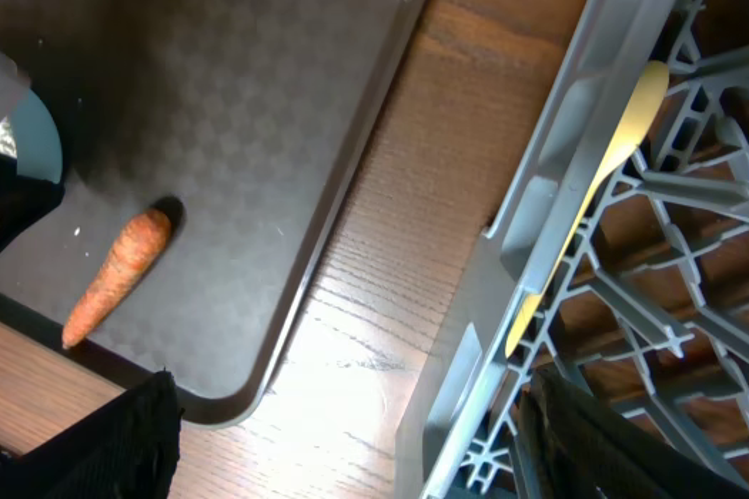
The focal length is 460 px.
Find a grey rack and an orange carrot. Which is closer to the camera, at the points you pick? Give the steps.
Grey rack: at (457, 444), depth ≈ 18.1 cm
Orange carrot: at (140, 243), depth ≈ 27.7 cm
Compare the depths: 18.1 < 27.7
Answer: grey rack
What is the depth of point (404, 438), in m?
0.270
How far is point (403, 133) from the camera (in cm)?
26.1
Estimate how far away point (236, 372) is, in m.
0.310
